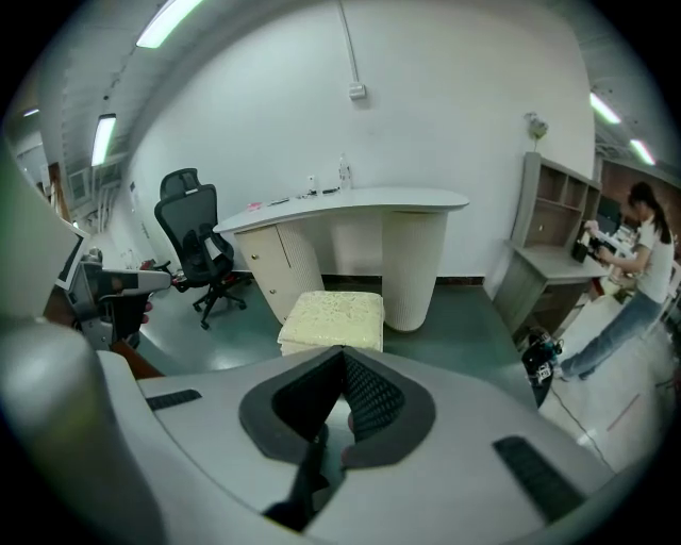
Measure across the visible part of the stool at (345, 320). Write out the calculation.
True size ≈ 35.9 cm
Endpoints: (284, 323), (383, 319)
Size in the image = √((383 − 284)² + (323 − 319)²) = 99 px
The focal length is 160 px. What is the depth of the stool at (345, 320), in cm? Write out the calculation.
Depth = focal length × true size ÷ size in the image = 160 × 35.9 ÷ 99 = 58.0 cm
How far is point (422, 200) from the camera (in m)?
0.515
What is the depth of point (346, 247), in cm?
119.4
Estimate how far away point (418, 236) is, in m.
0.599
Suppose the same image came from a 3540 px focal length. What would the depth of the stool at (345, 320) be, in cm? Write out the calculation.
Depth = focal length × true size ÷ size in the image = 3540 × 35.9 ÷ 99 = 1283.7 cm
